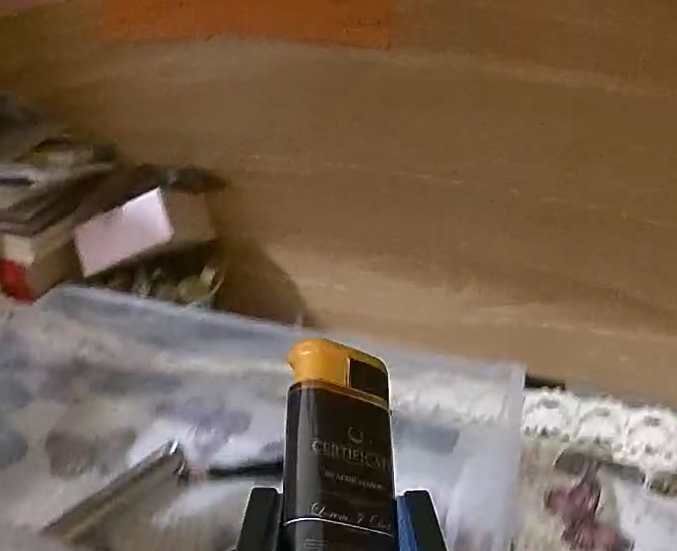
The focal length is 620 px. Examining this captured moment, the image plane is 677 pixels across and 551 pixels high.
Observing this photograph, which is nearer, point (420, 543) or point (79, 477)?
point (420, 543)

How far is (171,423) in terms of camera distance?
0.337m

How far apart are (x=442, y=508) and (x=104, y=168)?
1.018 ft

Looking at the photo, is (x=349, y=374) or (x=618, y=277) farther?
(x=618, y=277)

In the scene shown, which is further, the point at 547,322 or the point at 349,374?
the point at 547,322

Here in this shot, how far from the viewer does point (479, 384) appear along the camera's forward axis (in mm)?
279

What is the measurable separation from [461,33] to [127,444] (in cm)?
30.7

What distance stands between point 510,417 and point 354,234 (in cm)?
20.3

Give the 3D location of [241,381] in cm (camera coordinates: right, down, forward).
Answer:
(-5.8, 6.3, 36.4)

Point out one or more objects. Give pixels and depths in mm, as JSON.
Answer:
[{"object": "metal rod", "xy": [120, 489], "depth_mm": 271}, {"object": "gold cap", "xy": [320, 363], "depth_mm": 131}, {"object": "box", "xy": [110, 399], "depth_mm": 353}]

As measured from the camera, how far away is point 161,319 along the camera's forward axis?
319 mm

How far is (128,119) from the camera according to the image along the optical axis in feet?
1.405

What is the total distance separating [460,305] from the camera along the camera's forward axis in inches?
16.50

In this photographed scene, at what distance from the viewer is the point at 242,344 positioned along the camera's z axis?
0.314 m

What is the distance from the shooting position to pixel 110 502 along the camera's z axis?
26.7 cm

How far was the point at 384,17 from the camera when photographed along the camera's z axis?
35.6cm

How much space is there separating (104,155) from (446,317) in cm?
27.8

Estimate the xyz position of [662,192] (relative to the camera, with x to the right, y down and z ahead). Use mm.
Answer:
(202, -58, 348)
